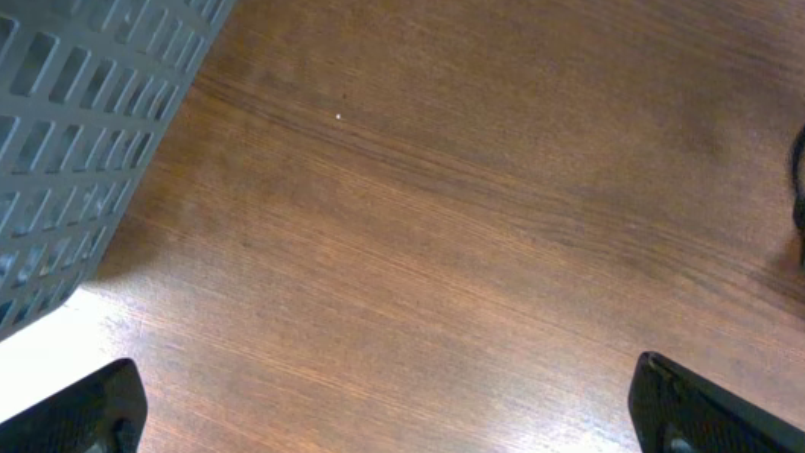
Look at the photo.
[request] Estimate the left/right move needed to align the gripper with the dark grey lattice basket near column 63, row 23.
1. right 133 mm
2. left 133 mm
[reply] 2. left 133 mm
[request] How much more must the gripper move forward for its fingers to be level with the dark grey lattice basket?
1. 95 mm
2. 209 mm
3. 141 mm
[reply] 3. 141 mm
[request] quick one: wrist camera frame, up or down for the fingers to point at the dark grey lattice basket
1. down
2. up
[reply] 2. up
